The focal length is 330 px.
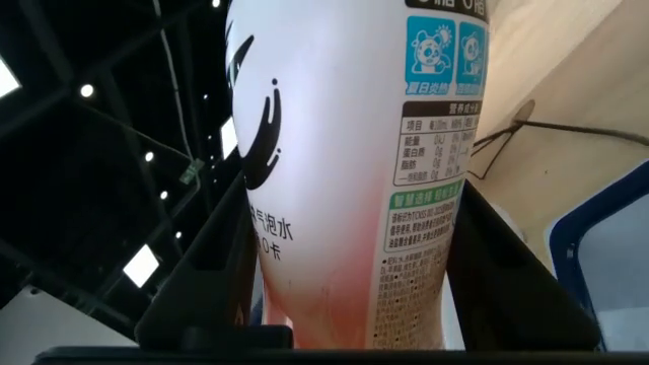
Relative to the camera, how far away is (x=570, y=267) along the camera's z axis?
28.6 cm

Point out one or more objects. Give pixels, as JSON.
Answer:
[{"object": "bottle", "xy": [345, 173]}]

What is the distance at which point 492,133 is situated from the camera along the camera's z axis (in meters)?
0.488

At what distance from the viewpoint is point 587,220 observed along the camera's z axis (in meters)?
0.286
